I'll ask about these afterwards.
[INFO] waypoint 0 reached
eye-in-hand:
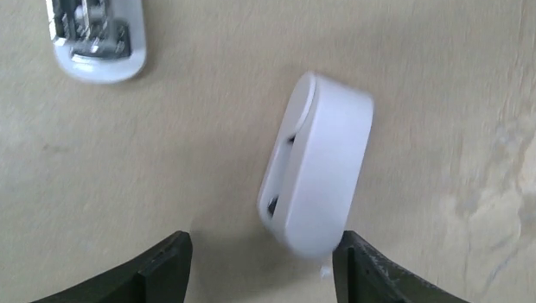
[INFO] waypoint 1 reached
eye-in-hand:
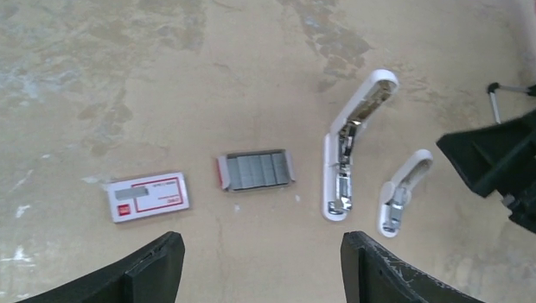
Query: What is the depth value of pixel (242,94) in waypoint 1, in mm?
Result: about 431 mm
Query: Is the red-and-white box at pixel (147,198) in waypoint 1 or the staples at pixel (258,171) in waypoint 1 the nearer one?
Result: the red-and-white box
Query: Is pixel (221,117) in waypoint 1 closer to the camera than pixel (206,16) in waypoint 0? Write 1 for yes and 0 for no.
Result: 0
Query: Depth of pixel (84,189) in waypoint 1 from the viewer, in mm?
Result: about 348 mm
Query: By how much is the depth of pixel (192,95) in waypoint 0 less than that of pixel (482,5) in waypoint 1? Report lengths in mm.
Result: 483 mm
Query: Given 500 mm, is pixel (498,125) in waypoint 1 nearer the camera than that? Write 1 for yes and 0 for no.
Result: 1
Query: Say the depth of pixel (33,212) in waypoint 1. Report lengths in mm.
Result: about 330 mm
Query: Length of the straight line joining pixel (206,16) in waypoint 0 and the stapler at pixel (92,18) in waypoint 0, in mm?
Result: about 45 mm
